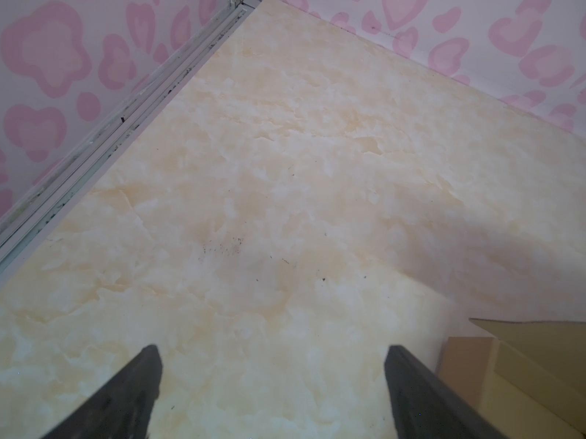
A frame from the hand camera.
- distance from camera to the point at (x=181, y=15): 38.8 cm.
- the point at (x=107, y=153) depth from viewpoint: 27.7 cm.
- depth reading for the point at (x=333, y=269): 27.2 cm.
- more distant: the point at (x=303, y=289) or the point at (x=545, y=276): The point at (x=545, y=276).
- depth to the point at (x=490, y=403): 25.5 cm.
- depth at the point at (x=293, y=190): 30.1 cm.
